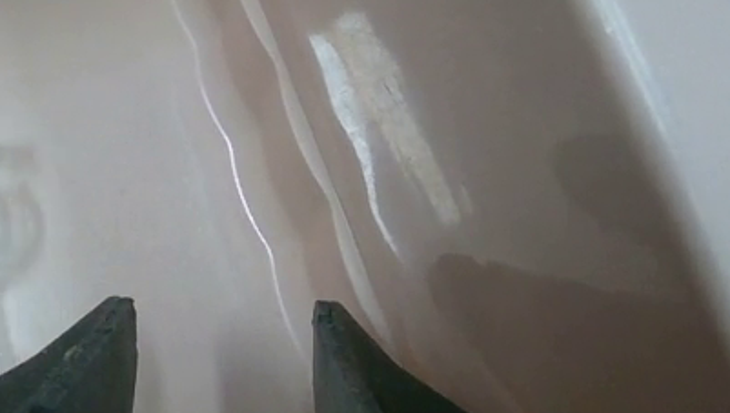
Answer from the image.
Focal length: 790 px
Need the closer of the pink bin at pixel (630, 59) and the spot at (2, 117) to the camera.
Between the pink bin at pixel (630, 59) and the spot at (2, 117), the one that comes first in depth is the pink bin at pixel (630, 59).
What's the depth to the spot at (226, 382)?
The camera sees the spot at (226, 382) at a depth of 18.8cm.
Could you work out the distance between the pink bin at pixel (630, 59) and the spot at (239, 110)?
The spot at (239, 110) lies at a distance from the pink bin at pixel (630, 59) of about 14.8cm.
Is the separation between the spot at (81, 339) and the camera under 30cm? Yes or no?
Yes
At what distance from the camera does the spot at (239, 110) appear?
The spot at (239, 110) lies at roughly 19.8cm from the camera.
is the spot at (131, 142) closer than 9.1cm to the camera
Yes or no?
No
Find out if the spot at (199, 328) is farther than 33cm from the camera
Yes or no?
No
